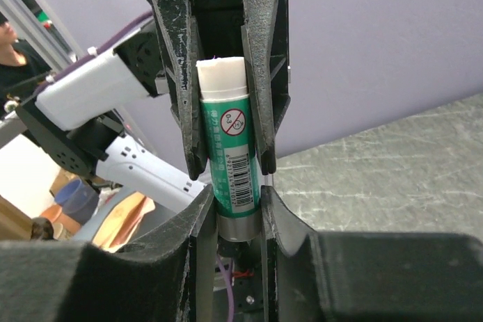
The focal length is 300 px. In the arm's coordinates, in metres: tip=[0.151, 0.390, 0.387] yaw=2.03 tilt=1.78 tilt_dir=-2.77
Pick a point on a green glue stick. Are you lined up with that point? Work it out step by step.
Green glue stick: pixel (220, 71)
Where the gripper would land, going straight down: (242, 191)
Gap right in the image ≈ 0.020 m, ignoring height (the point only appears left of the landing spot because of the viewpoint)
Gap up in the image ≈ -0.007 m, ignoring height (the point only appears above the landing spot because of the viewpoint)
Image right, in the arm's axes = (cos(yaw), sin(yaw)) = (cos(2.03), sin(2.03)) = (-0.443, 0.896)
Image up, in the arm's axes = (-sin(yaw), cos(yaw)) = (-0.896, -0.443)
Move = gap right × image right + gap up × image up = 0.020 × (-0.443, 0.896) + (-0.007) × (-0.896, -0.443) = (-0.003, 0.021) m
Goal = tip + move = (0.151, 0.390) + (-0.003, 0.021) = (0.148, 0.411) m
Distance to move = √((-0.003)² + 0.021²) = 0.021 m
Lined up (within 0.02 m)? 0.021 ≥ 0.02, so no
